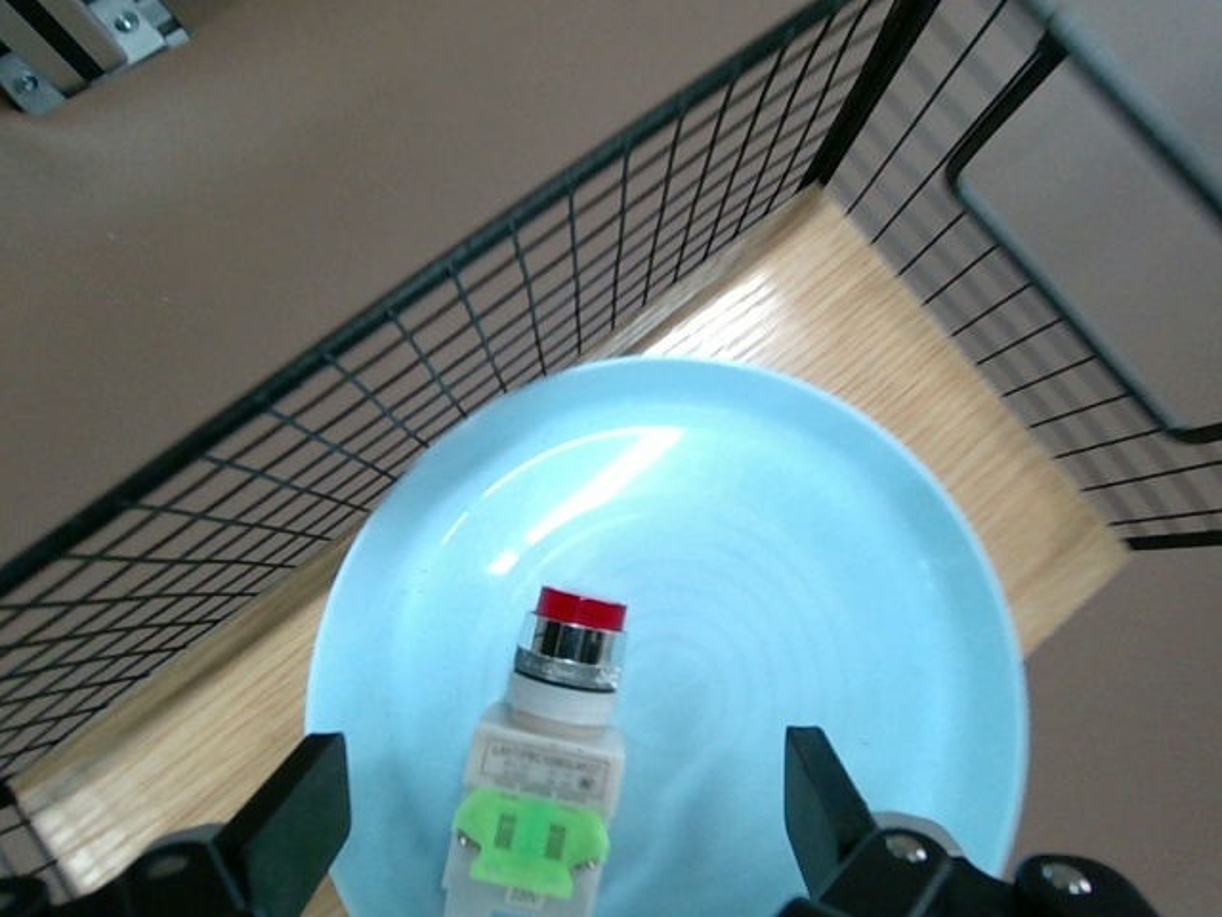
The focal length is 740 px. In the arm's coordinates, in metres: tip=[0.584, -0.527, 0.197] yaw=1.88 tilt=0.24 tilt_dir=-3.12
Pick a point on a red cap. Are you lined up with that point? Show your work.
Red cap: at (562, 606)
Spot straight below the gripper: (570, 734)
Error right in the image ≈ -0.002 m
Error up in the image ≈ 0.030 m
Image right, in the arm's axes = (cos(yaw), sin(yaw)) = (cos(1.88), sin(1.88)) = (-0.304, 0.953)
Image up, in the arm's axes = (-sin(yaw), cos(yaw)) = (-0.953, -0.304)
Move = error right × image right + error up × image up = -0.002 × (-0.304, 0.953) + 0.030 × (-0.953, -0.304) = (-0.028, -0.011) m
Goal = tip + move = (0.584, -0.527) + (-0.028, -0.011) = (0.556, -0.538) m
Length of the move = √((-0.028)² + (-0.011)²) = 0.030 m
Lined up (within 0.02 m)? 0.030 ≥ 0.02, so no
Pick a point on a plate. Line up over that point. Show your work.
Plate: at (804, 581)
Spot straight below the gripper: (570, 734)
Error right in the image ≈ 0.067 m
Error up in the image ≈ 0.035 m
Image right, in the arm's axes = (cos(yaw), sin(yaw)) = (cos(1.88), sin(1.88)) = (-0.304, 0.953)
Image up, in the arm's axes = (-sin(yaw), cos(yaw)) = (-0.953, -0.304)
Move = error right × image right + error up × image up = 0.067 × (-0.304, 0.953) + 0.035 × (-0.953, -0.304) = (-0.054, 0.053) m
Goal = tip + move = (0.584, -0.527) + (-0.054, 0.053) = (0.530, -0.474) m
Length of the move = √((-0.054)² + 0.053²) = 0.076 m
Lined up to begin with (within 0.02 m)? 0.076 ≥ 0.02, so no
